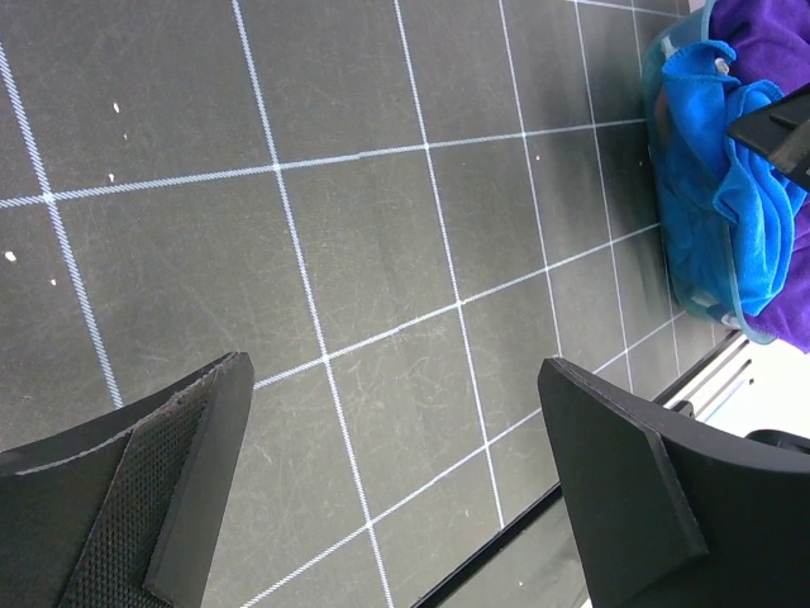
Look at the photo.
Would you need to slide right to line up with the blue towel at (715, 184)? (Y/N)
Y.
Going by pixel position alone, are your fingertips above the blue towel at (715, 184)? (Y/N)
N.
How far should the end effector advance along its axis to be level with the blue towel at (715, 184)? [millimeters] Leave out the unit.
277
